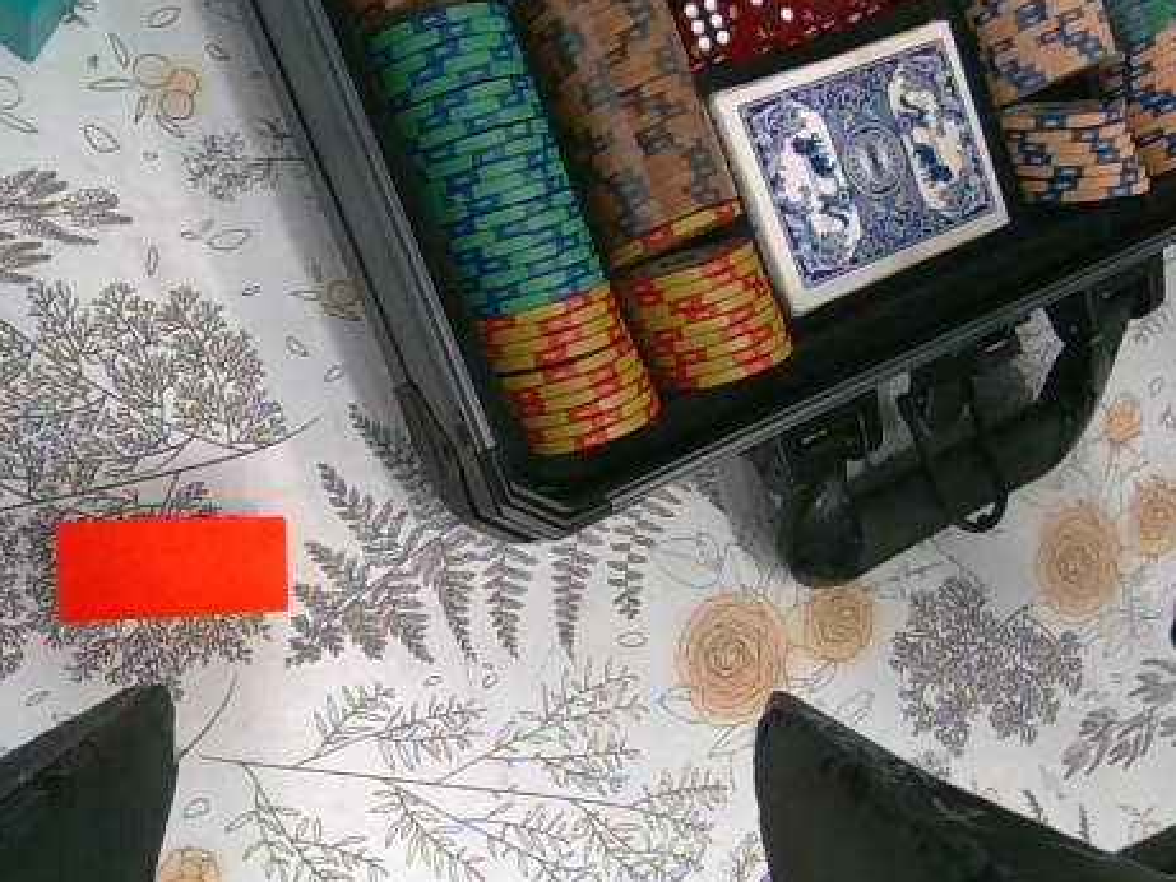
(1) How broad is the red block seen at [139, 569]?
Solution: 2.3 cm
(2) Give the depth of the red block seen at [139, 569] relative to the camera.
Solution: 26.0 cm
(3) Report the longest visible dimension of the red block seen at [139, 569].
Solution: 5.4 cm
